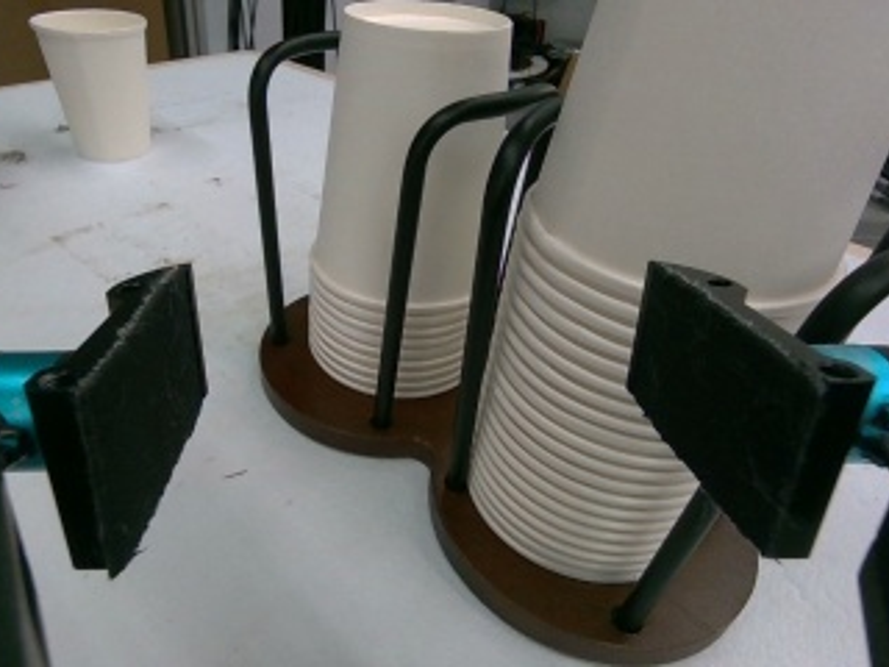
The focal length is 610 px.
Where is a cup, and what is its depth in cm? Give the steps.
Pixel: (90, 37)
Opposite edges: (56, 86), (145, 82)
Span in pixels = √((145 - 56)² + (86 - 82)²) = 89 px
Physical span ≈ 5.9 cm
Depth = focal length · physical span / span in pixels = 610 · 5.9 / 89 = 40.4 cm
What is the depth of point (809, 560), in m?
0.203
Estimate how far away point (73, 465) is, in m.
0.069
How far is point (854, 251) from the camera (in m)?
0.394
